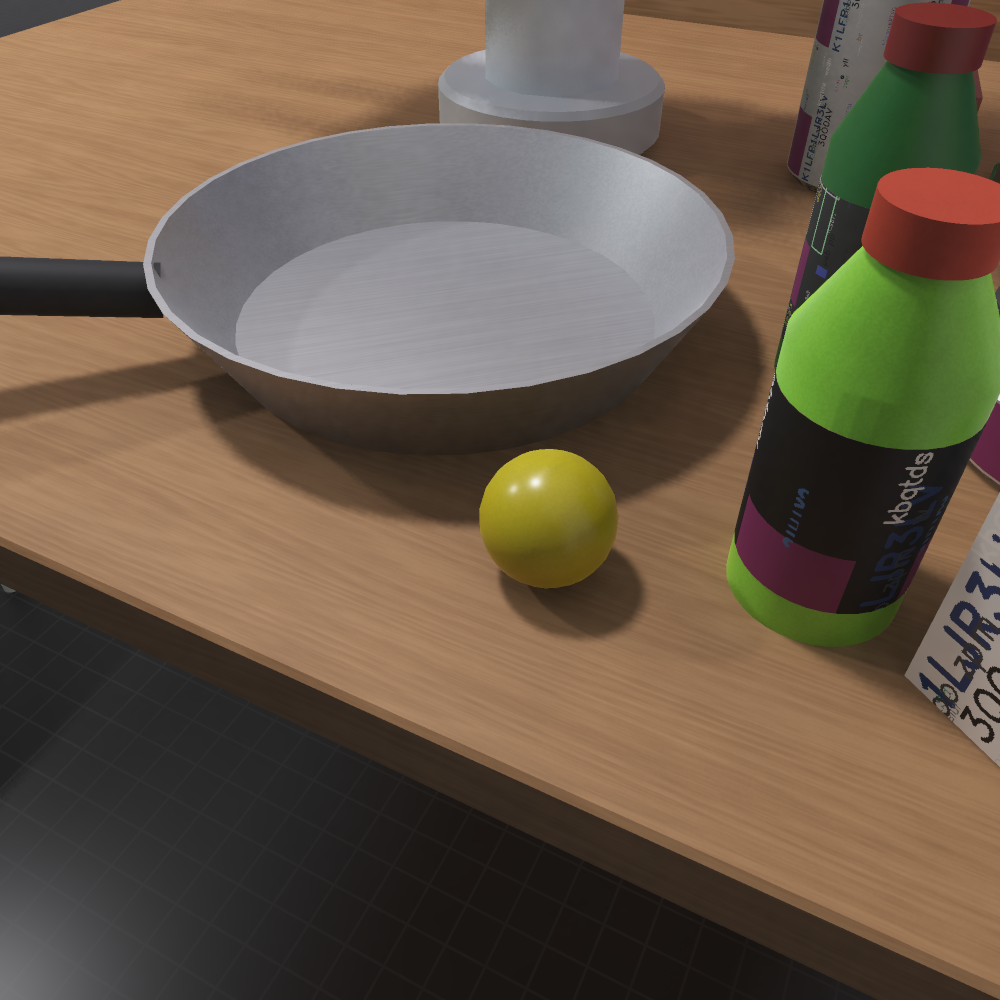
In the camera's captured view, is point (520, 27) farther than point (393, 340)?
Yes

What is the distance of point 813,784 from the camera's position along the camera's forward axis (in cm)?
22.8

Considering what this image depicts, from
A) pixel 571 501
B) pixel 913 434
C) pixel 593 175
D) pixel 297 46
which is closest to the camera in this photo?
pixel 913 434

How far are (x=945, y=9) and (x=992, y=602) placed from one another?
0.194 m

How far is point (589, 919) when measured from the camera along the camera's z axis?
39.95 inches

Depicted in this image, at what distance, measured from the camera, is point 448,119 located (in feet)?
1.750

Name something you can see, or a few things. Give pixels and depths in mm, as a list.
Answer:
- ball (548, 518): 249 mm
- pan (420, 281): 415 mm

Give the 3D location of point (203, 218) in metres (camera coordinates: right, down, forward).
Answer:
(-0.133, -0.126, 0.392)

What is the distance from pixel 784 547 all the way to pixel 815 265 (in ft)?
0.436

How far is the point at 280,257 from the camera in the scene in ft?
1.397

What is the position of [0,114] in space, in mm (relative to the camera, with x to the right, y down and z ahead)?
(-337, -260, 591)

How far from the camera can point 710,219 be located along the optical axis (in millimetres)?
378

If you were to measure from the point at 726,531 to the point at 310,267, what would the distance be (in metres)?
0.245

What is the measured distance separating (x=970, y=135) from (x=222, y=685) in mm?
301

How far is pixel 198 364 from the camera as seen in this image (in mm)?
371

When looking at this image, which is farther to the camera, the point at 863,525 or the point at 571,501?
the point at 571,501

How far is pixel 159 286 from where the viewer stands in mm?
333

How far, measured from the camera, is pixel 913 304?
0.197 meters
